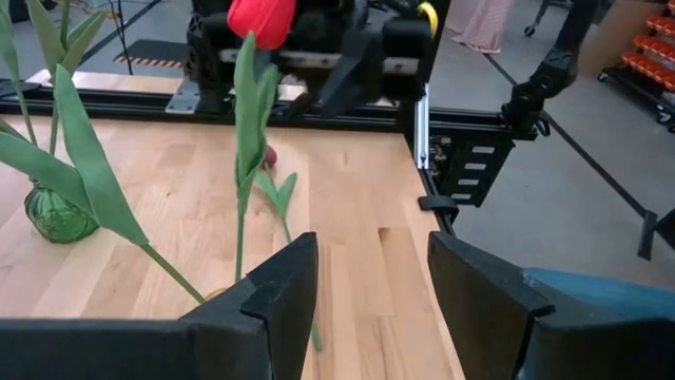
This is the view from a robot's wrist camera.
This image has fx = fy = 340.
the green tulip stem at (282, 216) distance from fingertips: 0.372 m
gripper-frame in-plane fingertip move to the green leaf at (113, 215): Left 0.138 m, then down 0.022 m
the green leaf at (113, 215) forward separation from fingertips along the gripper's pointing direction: 0.078 m
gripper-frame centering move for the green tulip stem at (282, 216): Left 0.091 m, then down 0.135 m
